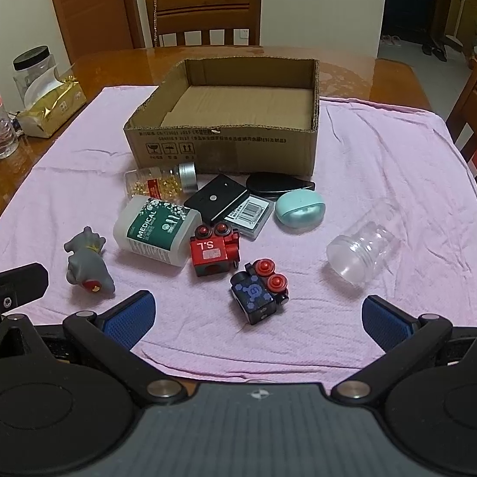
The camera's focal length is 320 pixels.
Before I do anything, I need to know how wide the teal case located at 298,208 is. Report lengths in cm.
About 5.9 cm, judging by the image.
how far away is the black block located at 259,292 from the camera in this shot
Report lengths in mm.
It's 288 mm away.
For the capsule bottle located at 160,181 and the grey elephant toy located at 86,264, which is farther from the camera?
I think the capsule bottle.
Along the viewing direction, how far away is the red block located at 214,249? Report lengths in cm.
31.9 cm.
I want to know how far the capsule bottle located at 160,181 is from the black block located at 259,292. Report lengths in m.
roughly 0.185 m
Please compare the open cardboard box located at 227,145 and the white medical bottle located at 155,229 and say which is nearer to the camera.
the white medical bottle
